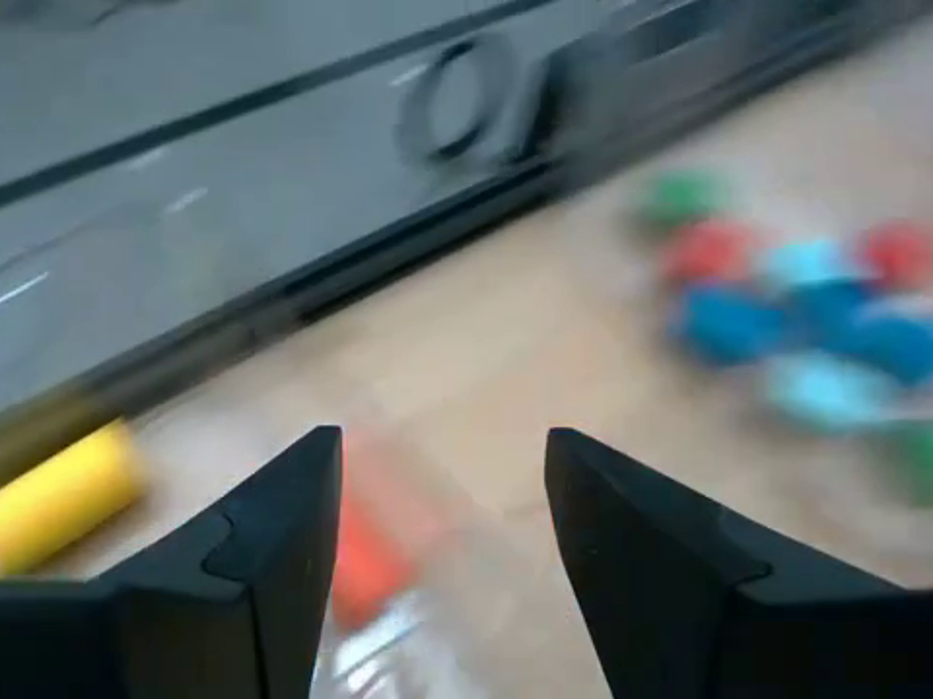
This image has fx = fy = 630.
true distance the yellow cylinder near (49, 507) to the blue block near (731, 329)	28cm.
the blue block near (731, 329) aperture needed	4cm.
